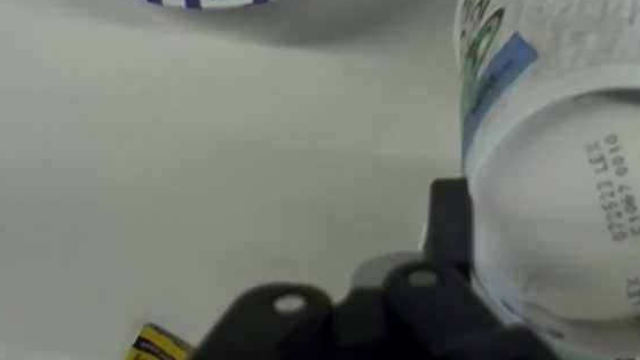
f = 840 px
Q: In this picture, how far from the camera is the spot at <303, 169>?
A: About 11.8 inches.
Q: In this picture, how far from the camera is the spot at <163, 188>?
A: About 12.5 inches.
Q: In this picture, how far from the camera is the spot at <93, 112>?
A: About 12.2 inches.
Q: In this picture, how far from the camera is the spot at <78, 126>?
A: About 12.4 inches.
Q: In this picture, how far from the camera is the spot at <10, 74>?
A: About 12.3 inches.
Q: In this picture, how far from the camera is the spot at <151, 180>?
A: About 12.5 inches.
